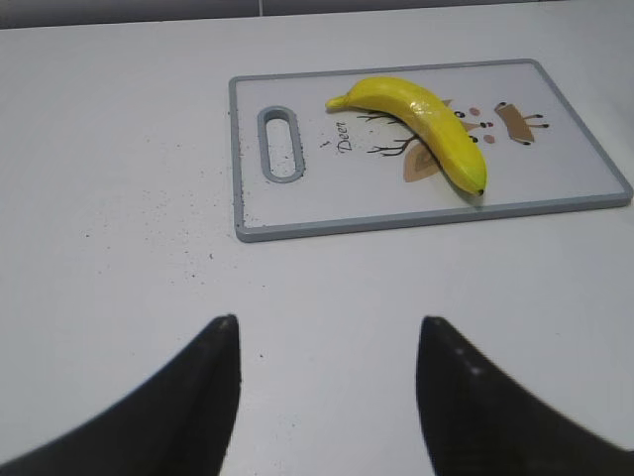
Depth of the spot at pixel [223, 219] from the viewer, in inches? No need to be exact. approx. 17 inches
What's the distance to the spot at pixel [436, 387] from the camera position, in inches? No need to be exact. approx. 4 inches
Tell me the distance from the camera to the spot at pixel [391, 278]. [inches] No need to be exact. approx. 15 inches
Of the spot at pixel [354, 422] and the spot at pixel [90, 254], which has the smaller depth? the spot at pixel [354, 422]
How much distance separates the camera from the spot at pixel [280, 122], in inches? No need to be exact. approx. 20 inches
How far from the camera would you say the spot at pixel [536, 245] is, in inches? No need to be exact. approx. 16 inches
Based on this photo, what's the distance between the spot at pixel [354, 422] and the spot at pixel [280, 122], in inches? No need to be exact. approx. 12 inches
